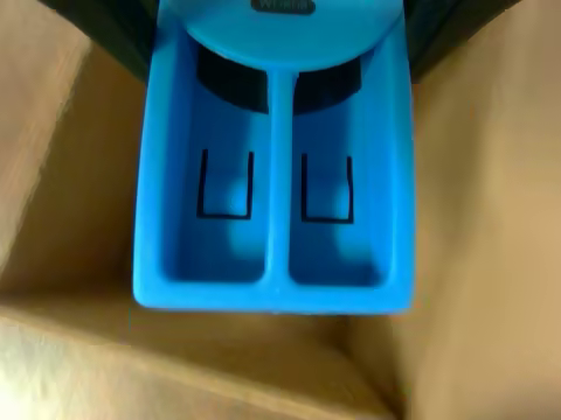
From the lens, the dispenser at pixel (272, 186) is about 0.069 meters away.
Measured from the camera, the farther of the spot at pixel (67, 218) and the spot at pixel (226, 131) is the spot at pixel (67, 218).
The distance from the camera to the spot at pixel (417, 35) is 0.073 meters.
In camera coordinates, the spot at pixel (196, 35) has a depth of 0.074 meters.
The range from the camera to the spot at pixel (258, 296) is 0.067 meters.
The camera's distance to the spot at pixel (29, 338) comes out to 0.202 meters.
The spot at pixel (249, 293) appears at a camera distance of 0.067 meters.
